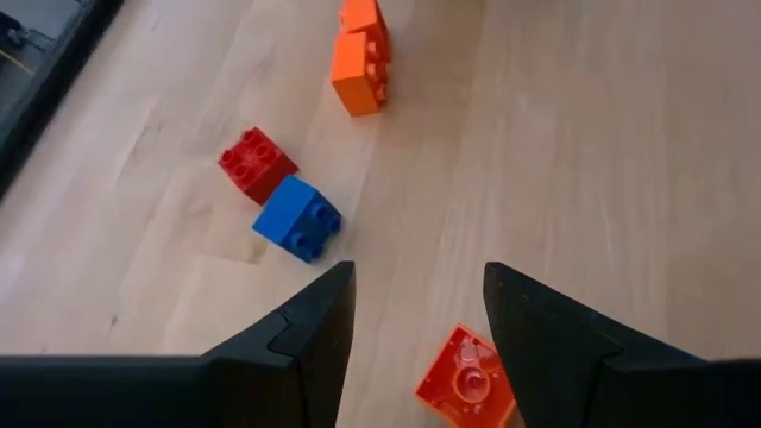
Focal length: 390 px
Is it the small blue block at (297, 221) or the small orange block at (464, 390) that's closer to the gripper fingers?
=> The small orange block
How far are the fingers' ends from the red block at (255, 162)? No need to be exact.
=> About 0.14 metres
